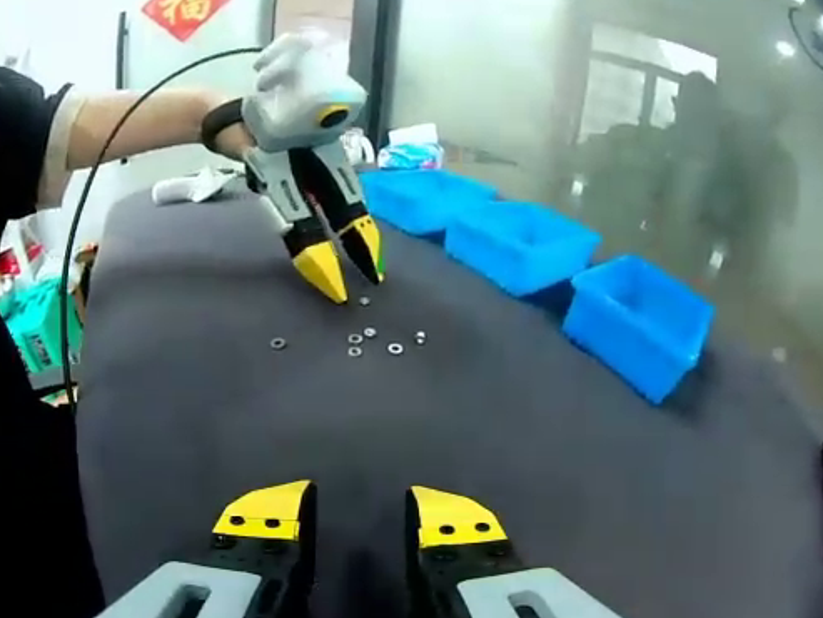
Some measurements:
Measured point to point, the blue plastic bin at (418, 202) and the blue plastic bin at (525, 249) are 15cm apart.
